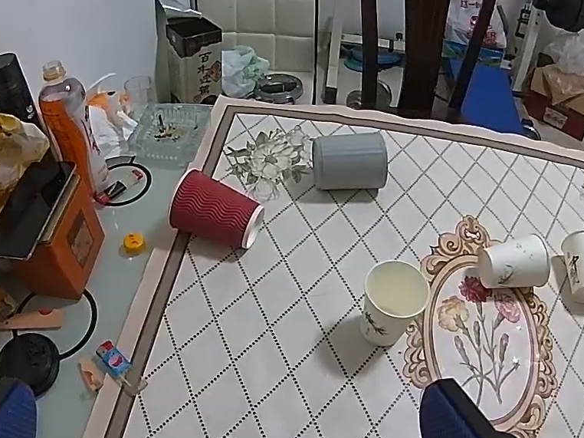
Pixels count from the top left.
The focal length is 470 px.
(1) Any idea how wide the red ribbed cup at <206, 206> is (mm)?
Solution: Approximately 76 millimeters
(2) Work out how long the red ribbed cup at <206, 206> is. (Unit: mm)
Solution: Approximately 118 millimeters
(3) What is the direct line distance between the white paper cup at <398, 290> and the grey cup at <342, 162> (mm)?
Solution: Approximately 240 millimeters
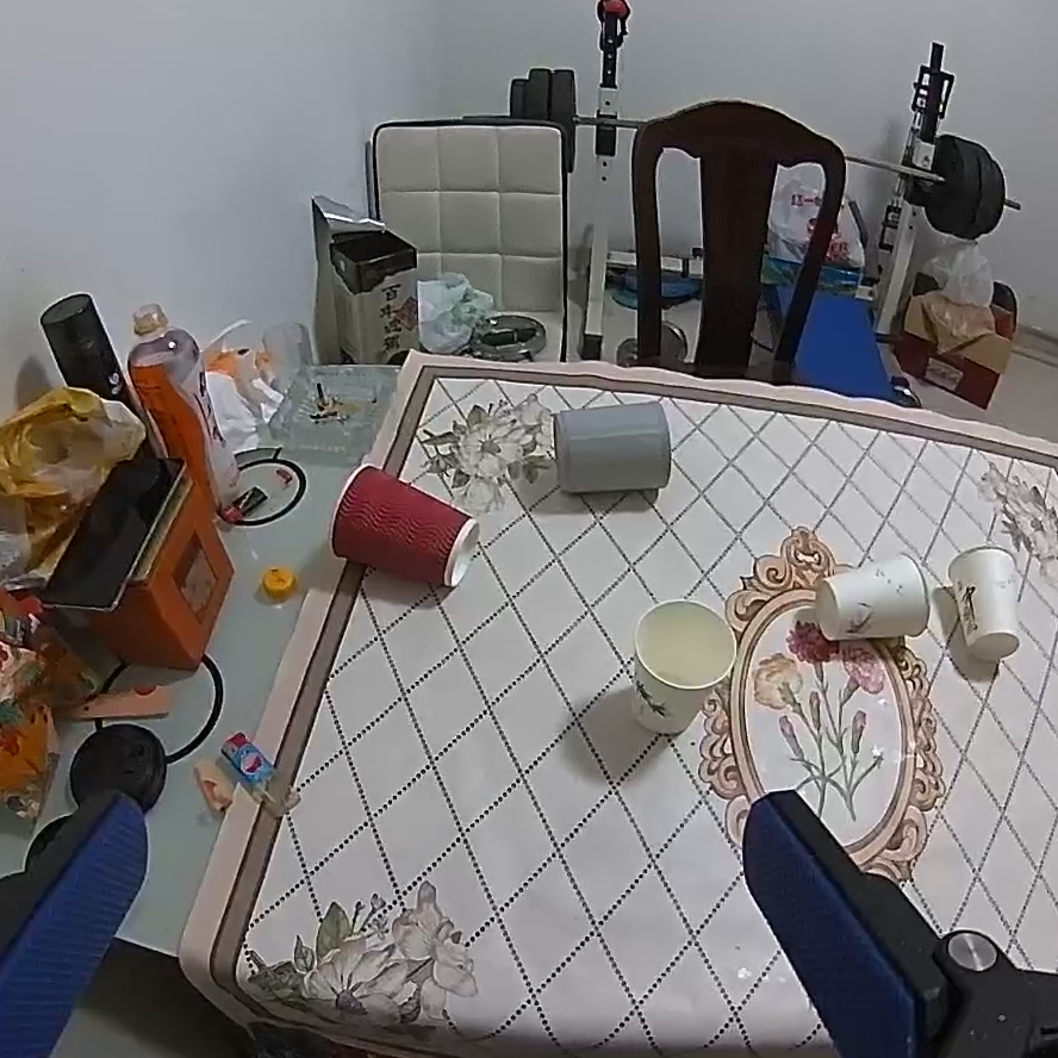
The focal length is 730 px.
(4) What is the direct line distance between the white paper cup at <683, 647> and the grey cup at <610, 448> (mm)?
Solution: Approximately 240 millimeters
